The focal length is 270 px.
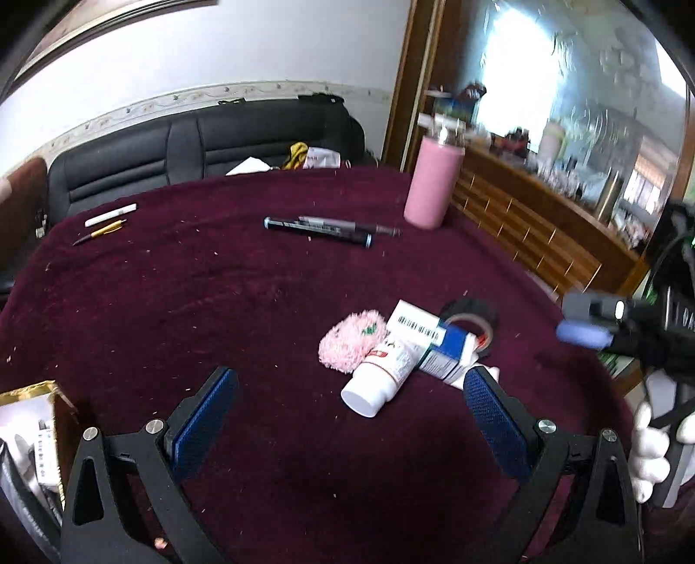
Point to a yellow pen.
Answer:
(108,229)

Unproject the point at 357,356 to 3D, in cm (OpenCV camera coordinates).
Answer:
(0.7, 4.6, 19.0)

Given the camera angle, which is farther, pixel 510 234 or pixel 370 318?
pixel 510 234

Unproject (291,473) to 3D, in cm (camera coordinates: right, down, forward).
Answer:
(-3.7, 11.7, 14.0)

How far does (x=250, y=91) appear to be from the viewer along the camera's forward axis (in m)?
1.033

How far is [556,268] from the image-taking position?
67.3cm

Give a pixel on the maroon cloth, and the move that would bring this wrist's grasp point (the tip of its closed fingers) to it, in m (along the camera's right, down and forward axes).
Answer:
(217, 304), offset (-0.126, -0.024, 0.104)

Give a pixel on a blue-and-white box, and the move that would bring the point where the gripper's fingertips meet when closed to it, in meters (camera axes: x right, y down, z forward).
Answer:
(430, 343), offset (0.064, 0.004, 0.066)

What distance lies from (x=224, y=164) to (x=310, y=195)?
2.993ft

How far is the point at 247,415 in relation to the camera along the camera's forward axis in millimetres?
165

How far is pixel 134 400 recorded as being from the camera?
146 mm

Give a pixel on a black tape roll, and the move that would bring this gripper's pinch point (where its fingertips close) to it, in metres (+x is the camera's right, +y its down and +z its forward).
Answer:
[471,315], offset (0.101, -0.017, 0.071)

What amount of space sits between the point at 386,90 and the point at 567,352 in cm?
172.0

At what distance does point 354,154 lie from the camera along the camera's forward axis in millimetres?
1288

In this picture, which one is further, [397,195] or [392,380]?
[397,195]

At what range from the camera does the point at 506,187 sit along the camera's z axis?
0.767 meters

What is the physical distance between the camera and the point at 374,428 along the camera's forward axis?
17.3cm

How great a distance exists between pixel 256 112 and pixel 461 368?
4.453ft

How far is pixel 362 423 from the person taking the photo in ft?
0.574

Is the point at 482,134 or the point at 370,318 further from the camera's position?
the point at 482,134

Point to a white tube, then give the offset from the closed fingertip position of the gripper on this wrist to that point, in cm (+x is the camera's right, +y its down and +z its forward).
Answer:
[382,373], offset (2.4, 2.0, 4.4)

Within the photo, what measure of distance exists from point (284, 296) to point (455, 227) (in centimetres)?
32.1

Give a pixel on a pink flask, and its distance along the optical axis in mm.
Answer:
[432,182], 357 mm
